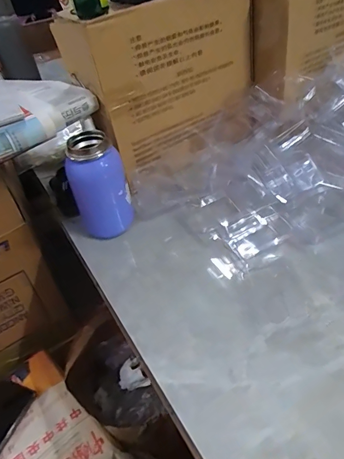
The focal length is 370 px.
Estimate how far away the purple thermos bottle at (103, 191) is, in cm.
50.3
